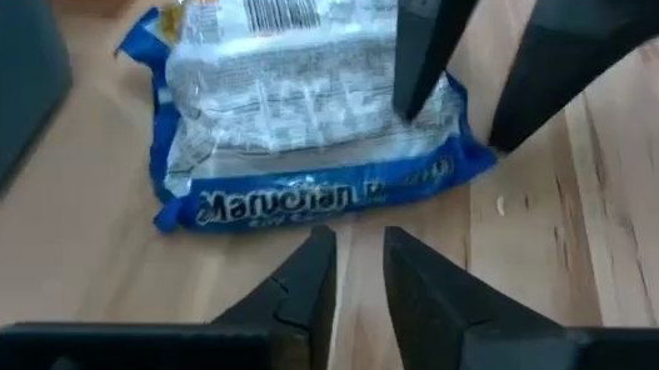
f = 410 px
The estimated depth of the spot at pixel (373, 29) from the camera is 0.152 m.
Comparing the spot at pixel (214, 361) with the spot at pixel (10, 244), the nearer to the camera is the spot at pixel (214, 361).
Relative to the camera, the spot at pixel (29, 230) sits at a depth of 0.146 m.
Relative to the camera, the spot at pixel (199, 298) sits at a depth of 0.137 m.
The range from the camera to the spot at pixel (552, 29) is 0.145 m.
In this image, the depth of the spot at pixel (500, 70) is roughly 0.197 m.
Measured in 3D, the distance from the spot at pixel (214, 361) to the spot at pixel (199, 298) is 0.110 m.
